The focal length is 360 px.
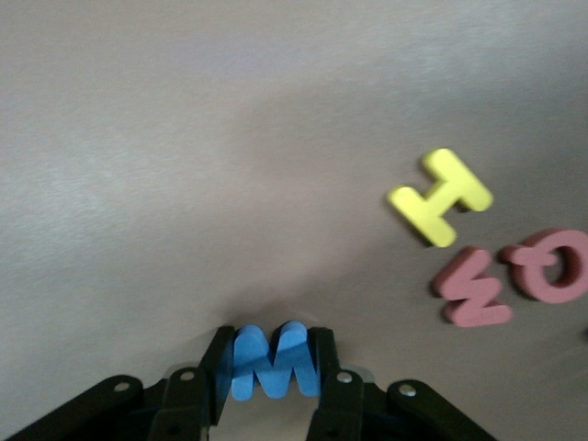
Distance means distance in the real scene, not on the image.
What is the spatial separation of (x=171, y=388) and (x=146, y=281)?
0.176 feet

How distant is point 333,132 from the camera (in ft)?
0.46

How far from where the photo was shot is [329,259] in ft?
0.49

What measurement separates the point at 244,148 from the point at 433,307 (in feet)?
0.35

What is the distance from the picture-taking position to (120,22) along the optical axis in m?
0.13

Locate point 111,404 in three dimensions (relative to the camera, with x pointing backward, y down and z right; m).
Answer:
(-0.100, 0.051, -0.052)

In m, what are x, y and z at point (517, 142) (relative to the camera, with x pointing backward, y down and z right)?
(-0.145, -0.034, 0.091)

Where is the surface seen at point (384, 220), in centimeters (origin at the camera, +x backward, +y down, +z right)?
(-14.9, -0.1, 3.7)

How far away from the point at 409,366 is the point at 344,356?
0.03 m

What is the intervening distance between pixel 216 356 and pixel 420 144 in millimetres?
115

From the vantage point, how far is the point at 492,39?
5.39 inches

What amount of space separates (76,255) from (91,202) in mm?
24

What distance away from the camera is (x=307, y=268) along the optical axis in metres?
0.15

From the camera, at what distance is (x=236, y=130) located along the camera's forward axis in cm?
13.9

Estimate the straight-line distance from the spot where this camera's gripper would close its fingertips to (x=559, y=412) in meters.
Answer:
0.14

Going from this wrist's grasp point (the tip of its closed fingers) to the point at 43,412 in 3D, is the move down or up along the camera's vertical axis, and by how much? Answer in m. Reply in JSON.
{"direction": "down", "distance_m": 0.022}

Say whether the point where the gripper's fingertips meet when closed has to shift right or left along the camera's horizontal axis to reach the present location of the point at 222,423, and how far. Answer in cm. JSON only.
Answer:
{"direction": "left", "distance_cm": 2.4}

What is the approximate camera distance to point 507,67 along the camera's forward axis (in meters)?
0.14

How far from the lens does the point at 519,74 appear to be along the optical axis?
0.14 meters

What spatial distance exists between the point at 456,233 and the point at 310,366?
0.08 meters

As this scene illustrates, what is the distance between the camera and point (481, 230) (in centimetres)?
15.2

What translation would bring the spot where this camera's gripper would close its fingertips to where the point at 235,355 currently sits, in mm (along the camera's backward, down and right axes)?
(17, -8, -15)
